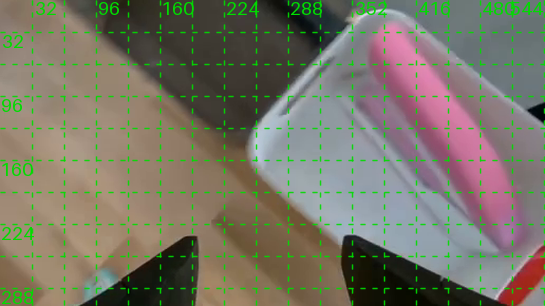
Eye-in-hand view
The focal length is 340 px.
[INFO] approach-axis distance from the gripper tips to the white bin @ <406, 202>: 15.7 cm
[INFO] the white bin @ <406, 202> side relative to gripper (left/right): right
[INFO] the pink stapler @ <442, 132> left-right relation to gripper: right
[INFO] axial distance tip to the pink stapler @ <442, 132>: 11.9 cm
